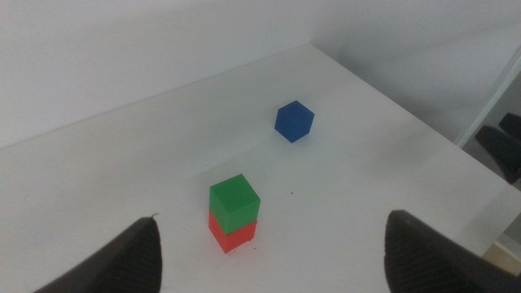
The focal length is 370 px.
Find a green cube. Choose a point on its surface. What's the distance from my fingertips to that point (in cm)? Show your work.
Where the fingertips would meet: at (276, 236), depth ≈ 11.9 cm
Green cube: at (234, 198), depth ≈ 47.3 cm
Forward = object depth - fingertip depth = 47.3 - 11.9 = 35.4 cm
Right of the fingertips ≈ -4.3 cm
Down from the fingertips ≈ 3.5 cm
Straight-line distance = √(forward² + right² + down²) = √(35.4² + (-4.3)² + 3.5²) = 35.8 cm
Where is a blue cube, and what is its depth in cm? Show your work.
Pixel: (295, 116)
Edge pixels: (280, 108), (308, 133)
Size in pixels = √((308 - 280)² + (133 - 108)²) = 38 px
True size ≈ 7.3 cm
Depth = focal length · true size / size in pixels = 370 · 7.3 / 38 = 71.1 cm
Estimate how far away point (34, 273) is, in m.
0.482
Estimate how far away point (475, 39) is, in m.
0.770
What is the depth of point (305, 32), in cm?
92.0
